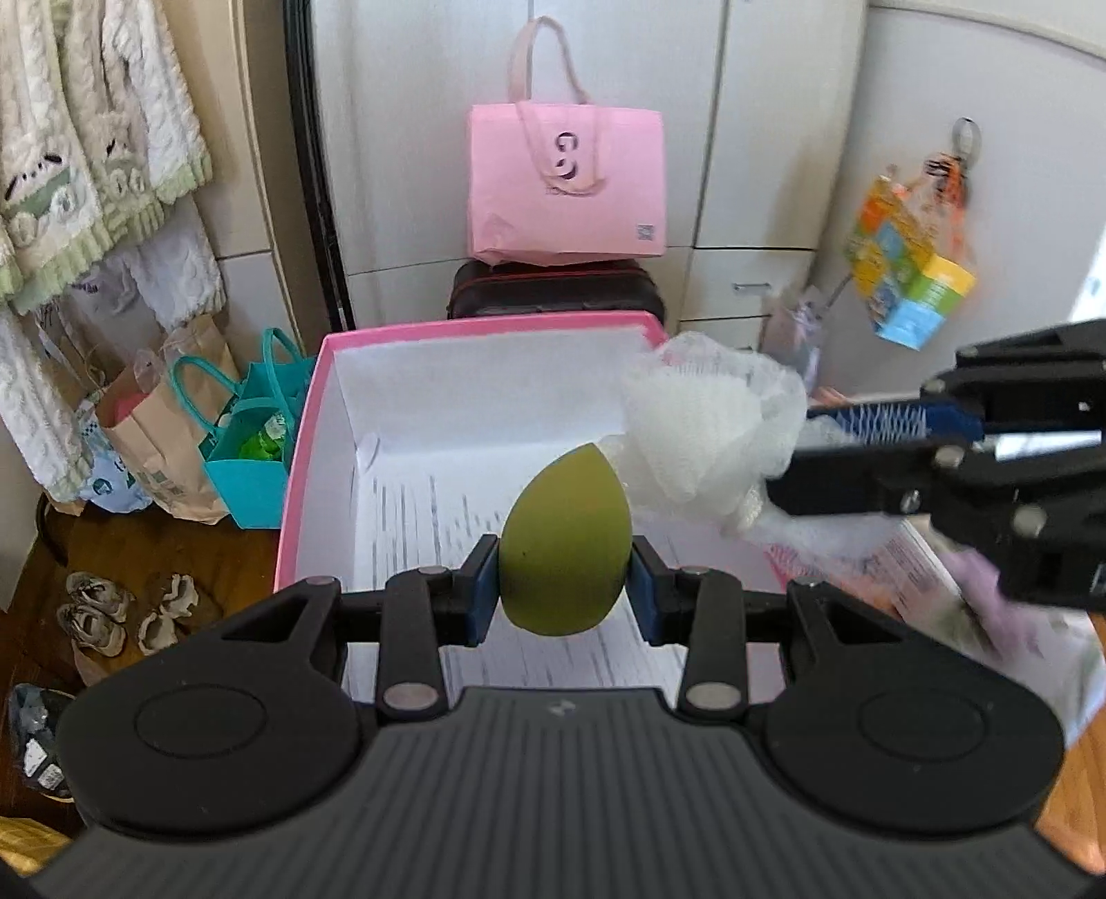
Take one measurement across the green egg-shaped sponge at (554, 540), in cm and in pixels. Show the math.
Actual size ≈ 3.3 cm
Edges: (501, 540), (631, 540)
Size in pixels = 631 − 501 = 130 px
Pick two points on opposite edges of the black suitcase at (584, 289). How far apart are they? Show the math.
Actual size ≈ 34.7 cm
Edges: (453, 286), (658, 292)
Size in pixels = √((658 − 453)² + (292 − 286)²) = 205 px
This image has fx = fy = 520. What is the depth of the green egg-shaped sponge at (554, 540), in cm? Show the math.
Distance = focal length × actual size ÷ size in pixels = 520 × 3.3 ÷ 130 = 13.2 cm
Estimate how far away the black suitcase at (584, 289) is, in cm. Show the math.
Distance = focal length × actual size ÷ size in pixels = 520 × 34.7 ÷ 205 = 88.0 cm
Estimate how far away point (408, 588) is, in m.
0.096
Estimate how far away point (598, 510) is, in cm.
12.5
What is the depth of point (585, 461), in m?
0.129
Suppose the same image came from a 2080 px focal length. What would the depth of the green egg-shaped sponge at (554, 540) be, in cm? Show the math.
Distance = focal length × actual size ÷ size in pixels = 2080 × 3.3 ÷ 130 = 52.8 cm
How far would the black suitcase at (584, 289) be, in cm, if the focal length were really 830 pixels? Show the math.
Distance = focal length × actual size ÷ size in pixels = 830 × 34.7 ÷ 205 = 140.5 cm
